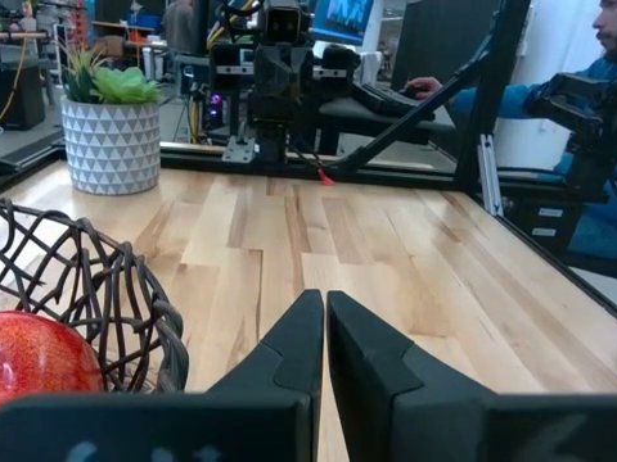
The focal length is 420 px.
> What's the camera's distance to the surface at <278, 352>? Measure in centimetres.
7 cm.
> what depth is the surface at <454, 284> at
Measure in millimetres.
372 mm.
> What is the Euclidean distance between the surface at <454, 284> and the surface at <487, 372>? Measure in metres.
0.10 m.
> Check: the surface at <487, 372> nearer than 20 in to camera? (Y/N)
Y.
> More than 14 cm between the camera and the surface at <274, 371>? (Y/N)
N.
